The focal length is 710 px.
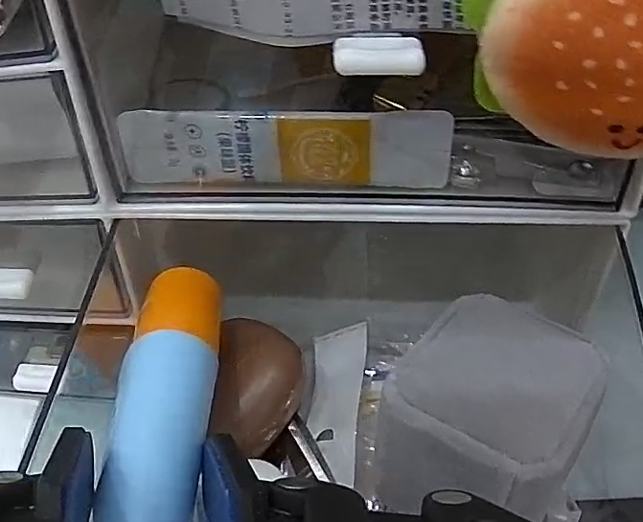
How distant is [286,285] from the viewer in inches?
8.53

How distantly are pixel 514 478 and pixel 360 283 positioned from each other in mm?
81

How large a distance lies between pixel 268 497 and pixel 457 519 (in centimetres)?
2.9

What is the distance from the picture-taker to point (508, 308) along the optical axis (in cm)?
19.7

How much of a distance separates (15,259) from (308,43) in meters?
0.114

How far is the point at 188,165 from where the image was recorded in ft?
0.605

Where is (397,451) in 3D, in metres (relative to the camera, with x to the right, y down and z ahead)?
(0.020, 0.048, 0.176)

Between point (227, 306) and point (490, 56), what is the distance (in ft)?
0.410

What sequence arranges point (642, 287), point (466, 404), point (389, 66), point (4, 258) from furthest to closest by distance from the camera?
1. point (642, 287)
2. point (4, 258)
3. point (466, 404)
4. point (389, 66)

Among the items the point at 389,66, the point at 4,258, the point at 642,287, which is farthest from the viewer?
the point at 642,287

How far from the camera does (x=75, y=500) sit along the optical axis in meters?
0.102

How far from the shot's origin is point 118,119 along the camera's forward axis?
0.572 ft

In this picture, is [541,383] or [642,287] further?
[642,287]

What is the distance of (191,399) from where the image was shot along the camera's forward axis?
0.470 ft

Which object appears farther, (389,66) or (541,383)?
(541,383)

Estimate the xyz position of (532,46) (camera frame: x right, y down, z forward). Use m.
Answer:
(0.040, -0.039, 0.124)

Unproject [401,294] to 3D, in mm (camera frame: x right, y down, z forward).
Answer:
(25, 10, 218)

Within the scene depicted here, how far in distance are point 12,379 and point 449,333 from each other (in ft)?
0.534

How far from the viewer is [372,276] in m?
0.213

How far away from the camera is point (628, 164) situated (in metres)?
0.178

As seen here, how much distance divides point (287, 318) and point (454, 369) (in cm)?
6.8

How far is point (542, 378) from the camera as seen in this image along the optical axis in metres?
0.176

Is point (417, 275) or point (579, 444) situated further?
point (417, 275)
